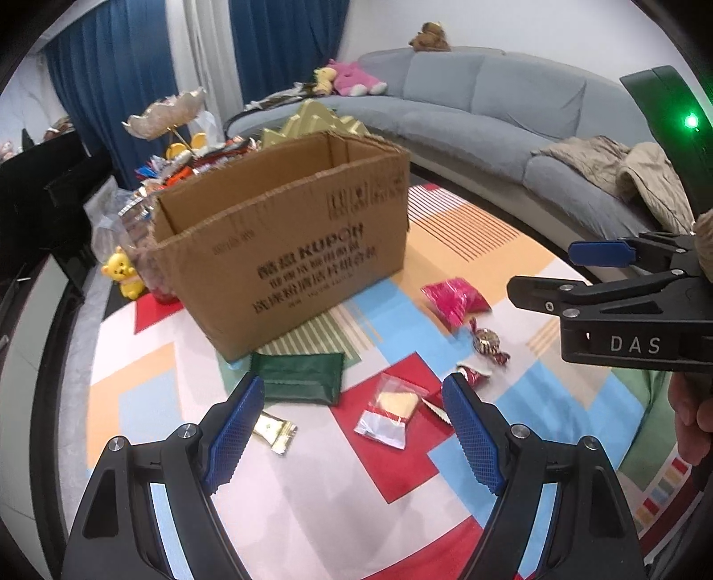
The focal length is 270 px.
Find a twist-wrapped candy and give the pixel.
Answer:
[488,342]

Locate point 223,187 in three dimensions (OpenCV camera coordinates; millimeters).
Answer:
(-152, -136, 277)

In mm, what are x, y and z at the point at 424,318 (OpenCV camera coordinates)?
(75, 16, 283)

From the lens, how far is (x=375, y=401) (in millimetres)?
218

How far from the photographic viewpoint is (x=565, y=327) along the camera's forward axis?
77 millimetres

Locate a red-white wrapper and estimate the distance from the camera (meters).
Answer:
(474, 372), 0.215 meters

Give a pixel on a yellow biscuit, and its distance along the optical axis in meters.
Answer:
(392,410), 0.209 meters

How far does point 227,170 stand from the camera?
0.873ft

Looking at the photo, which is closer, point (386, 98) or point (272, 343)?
point (272, 343)

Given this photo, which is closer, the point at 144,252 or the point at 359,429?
the point at 359,429

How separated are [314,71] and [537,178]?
231.0cm

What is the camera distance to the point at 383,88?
1.734m

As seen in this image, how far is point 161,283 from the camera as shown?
309mm

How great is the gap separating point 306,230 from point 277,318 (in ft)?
0.304

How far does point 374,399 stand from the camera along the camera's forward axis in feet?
0.723

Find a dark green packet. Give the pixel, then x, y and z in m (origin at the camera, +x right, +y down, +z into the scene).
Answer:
(299, 379), at (-0.048, 0.068, 0.236)

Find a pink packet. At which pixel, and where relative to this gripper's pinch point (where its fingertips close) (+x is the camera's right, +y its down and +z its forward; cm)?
[454,299], offset (9.9, -3.9, 12.6)

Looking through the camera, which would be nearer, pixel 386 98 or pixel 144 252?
pixel 144 252

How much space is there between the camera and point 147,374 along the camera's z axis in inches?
10.08

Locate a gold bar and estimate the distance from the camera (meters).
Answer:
(274, 432), 0.206 meters

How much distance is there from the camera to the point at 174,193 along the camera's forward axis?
24.3 cm

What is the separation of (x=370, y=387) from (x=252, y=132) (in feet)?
6.084

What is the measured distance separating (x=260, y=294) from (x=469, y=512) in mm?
252
